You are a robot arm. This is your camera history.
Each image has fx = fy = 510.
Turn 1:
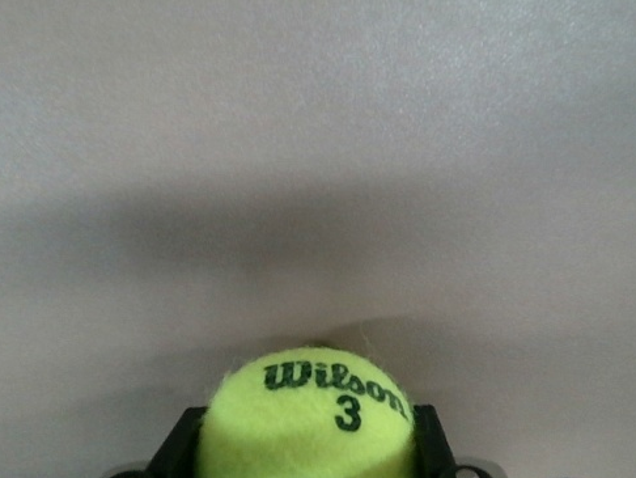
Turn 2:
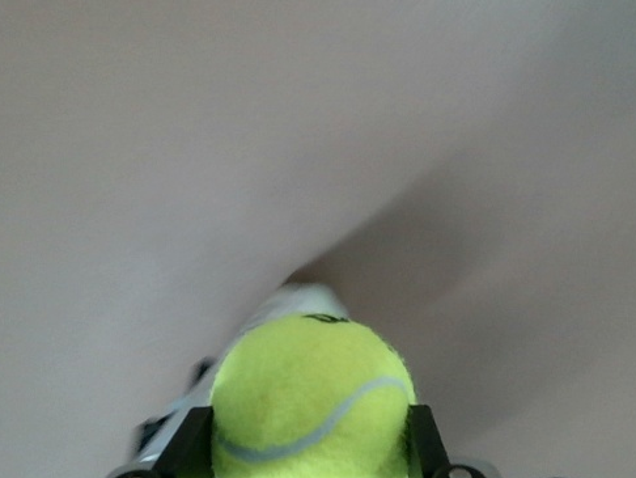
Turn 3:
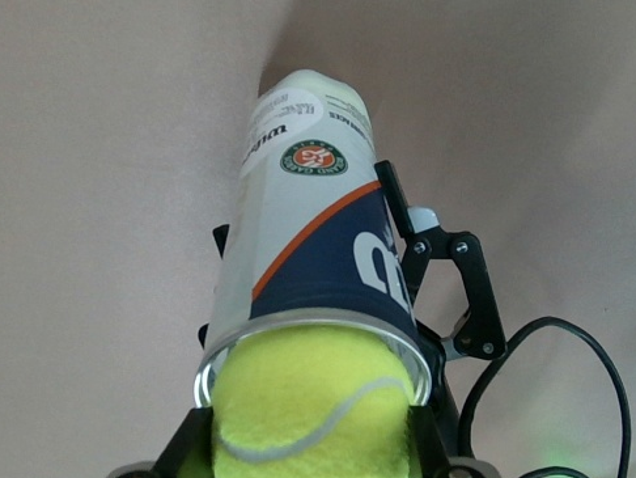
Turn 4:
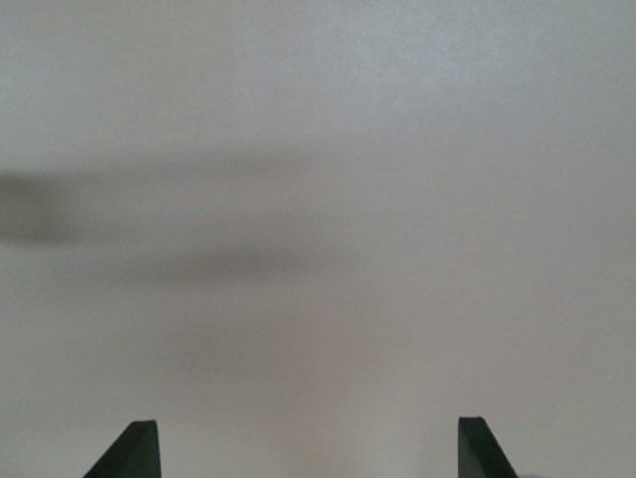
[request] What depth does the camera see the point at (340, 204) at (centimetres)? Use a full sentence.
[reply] Measured from the camera, the point at (340, 204) is 56.0 centimeters away.
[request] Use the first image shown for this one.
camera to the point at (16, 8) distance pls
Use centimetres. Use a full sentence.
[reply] The estimated depth of the point at (16, 8) from the camera is 15.5 centimeters.
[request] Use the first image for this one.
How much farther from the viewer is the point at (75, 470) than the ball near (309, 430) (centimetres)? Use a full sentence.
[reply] Seen from the camera, the point at (75, 470) lies further off than the ball near (309, 430) by about 6.6 centimeters.
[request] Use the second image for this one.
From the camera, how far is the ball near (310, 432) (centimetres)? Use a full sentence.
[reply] From where the picture was taken, the ball near (310, 432) is about 13.4 centimeters away.
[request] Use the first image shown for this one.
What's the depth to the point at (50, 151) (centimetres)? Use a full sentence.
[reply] The range from the camera to the point at (50, 151) is 16.3 centimeters.
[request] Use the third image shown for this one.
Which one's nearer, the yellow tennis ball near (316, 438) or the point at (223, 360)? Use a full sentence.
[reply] Of the yellow tennis ball near (316, 438) and the point at (223, 360), the lower depth value goes to the yellow tennis ball near (316, 438).
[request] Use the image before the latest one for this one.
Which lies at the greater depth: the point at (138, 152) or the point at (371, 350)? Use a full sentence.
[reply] Comparing how far the point at (138, 152) and the point at (371, 350) are from the camera, the farther is the point at (138, 152).
